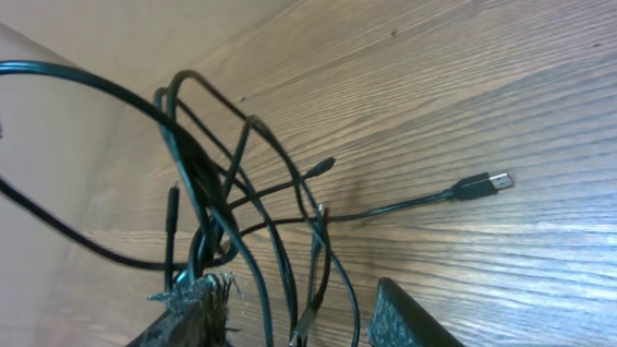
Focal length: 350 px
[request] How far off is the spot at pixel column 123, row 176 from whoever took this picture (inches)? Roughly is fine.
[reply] Its depth is about 32 in.
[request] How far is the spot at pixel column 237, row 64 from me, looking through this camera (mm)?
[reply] Looks like 625 mm.
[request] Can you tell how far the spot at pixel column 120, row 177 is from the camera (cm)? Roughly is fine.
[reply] Estimated at 81 cm.
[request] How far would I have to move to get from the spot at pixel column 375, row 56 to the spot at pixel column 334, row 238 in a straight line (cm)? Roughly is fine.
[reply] About 21 cm apart.
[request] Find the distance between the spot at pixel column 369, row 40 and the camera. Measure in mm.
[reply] About 418 mm.
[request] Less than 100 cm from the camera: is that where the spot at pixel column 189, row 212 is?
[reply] Yep
